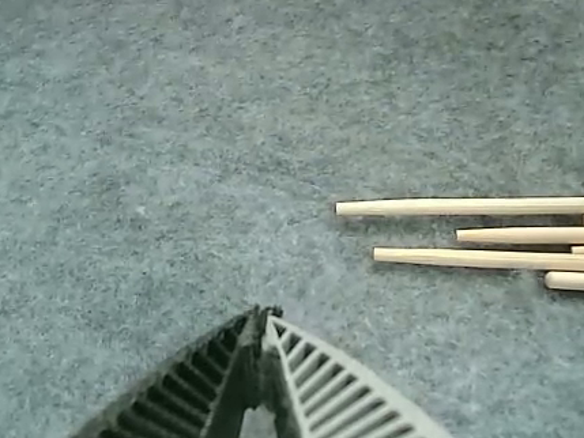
* **farther target (the surface at x=317, y=416, the surface at x=403, y=338):** The surface at x=403, y=338
* **the surface at x=102, y=245 depth estimate:** 22.2 cm
* **measured depth of the surface at x=418, y=340:** 19.6 cm
* **point-to-point distance the surface at x=317, y=416–the surface at x=463, y=82:** 18.6 cm
* **the surface at x=361, y=268 depth from viewpoint:** 21.0 cm
* **measured distance the surface at x=102, y=245 to the surface at x=173, y=83:** 8.1 cm
